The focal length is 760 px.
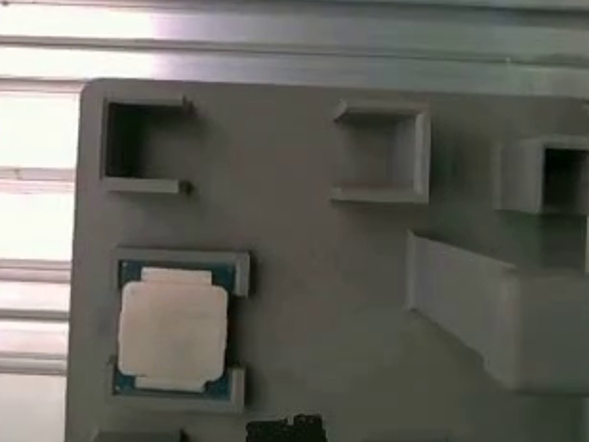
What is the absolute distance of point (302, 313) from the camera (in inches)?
12.83

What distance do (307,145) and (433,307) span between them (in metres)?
0.085

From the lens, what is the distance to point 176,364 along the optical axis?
30.9 centimetres

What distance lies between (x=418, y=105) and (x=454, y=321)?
8.0 centimetres

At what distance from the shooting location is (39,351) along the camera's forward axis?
1.071 feet

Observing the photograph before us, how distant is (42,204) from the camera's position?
323 millimetres

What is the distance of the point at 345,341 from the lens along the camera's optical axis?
0.328 m

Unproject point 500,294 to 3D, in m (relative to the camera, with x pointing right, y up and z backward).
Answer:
(0.051, -0.018, -0.194)

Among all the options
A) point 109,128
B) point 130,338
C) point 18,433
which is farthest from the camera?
point 18,433

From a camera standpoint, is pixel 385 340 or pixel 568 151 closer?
pixel 568 151

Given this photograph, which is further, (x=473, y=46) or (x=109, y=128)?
(x=473, y=46)

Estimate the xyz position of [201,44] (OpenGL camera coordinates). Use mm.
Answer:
(-41, 77, -325)

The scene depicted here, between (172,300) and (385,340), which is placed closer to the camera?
(172,300)

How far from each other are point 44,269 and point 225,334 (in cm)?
8.5

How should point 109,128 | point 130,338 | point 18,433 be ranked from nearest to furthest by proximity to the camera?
1. point 109,128
2. point 130,338
3. point 18,433

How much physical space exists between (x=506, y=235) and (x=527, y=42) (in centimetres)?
8.5

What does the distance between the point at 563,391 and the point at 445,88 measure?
0.565 feet

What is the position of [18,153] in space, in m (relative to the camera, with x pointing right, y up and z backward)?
(-0.120, 0.029, -0.321)

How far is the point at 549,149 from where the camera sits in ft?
0.963

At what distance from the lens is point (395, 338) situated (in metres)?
0.330

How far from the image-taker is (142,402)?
31.1 centimetres

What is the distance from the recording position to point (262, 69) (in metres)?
0.326

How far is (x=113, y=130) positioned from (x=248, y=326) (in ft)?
0.330
